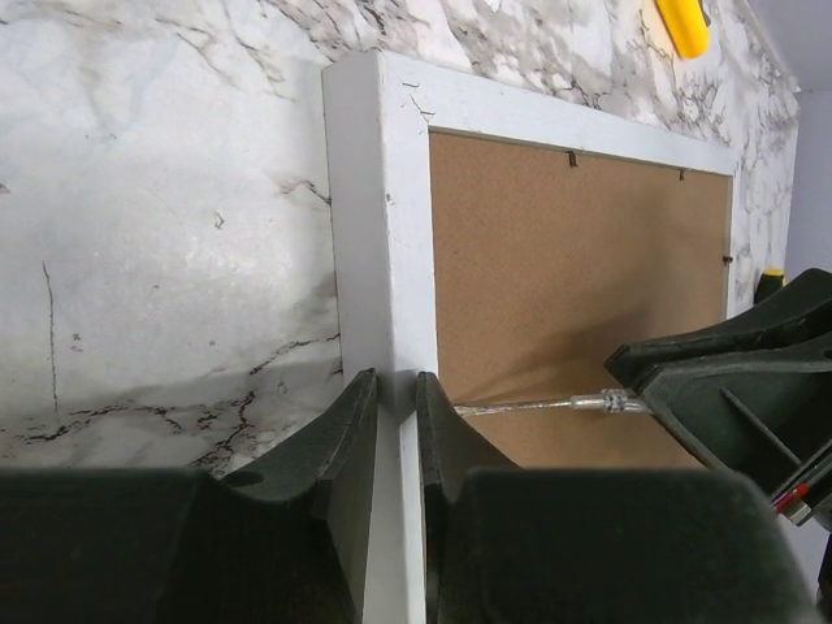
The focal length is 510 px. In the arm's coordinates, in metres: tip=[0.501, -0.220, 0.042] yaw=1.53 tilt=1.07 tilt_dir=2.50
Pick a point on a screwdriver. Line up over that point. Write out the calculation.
Screwdriver: at (614, 399)
Going straight down, the gripper lands at: (397, 382)
Error right in the picture ≈ 0.094 m
Error up in the picture ≈ -0.017 m
Picture right, in the arm's axes = (cos(yaw), sin(yaw)) = (cos(1.53), sin(1.53)) = (0.041, 0.999)
Picture up, in the arm's axes = (-sin(yaw), cos(yaw)) = (-0.999, 0.041)
Move = error right × picture right + error up × picture up = 0.094 × (0.041, 0.999) + (-0.017) × (-0.999, 0.041) = (0.021, 0.093) m
New position = tip + move = (0.501, -0.220) + (0.021, 0.093) = (0.522, -0.127) m
Distance to move = √(0.021² + 0.093²) = 0.095 m
Lined up before the move (within 0.02 m)? 0.095 ≥ 0.02, so no
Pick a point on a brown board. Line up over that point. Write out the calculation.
Brown board: at (567, 263)
Going straight down, the gripper lands at: (397, 382)
Error right in the picture ≈ 0.098 m
Error up in the picture ≈ 0.037 m
Picture right, in the arm's axes = (cos(yaw), sin(yaw)) = (cos(1.53), sin(1.53)) = (0.041, 0.999)
Picture up, in the arm's axes = (-sin(yaw), cos(yaw)) = (-0.999, 0.041)
Move = error right × picture right + error up × picture up = 0.098 × (0.041, 0.999) + 0.037 × (-0.999, 0.041) = (-0.033, 0.099) m
New position = tip + move = (0.501, -0.220) + (-0.033, 0.099) = (0.468, -0.121) m
Distance to move = √((-0.033)² + 0.099²) = 0.104 m
Lined up before the move (within 0.02 m)? 0.104 ≥ 0.02, so no
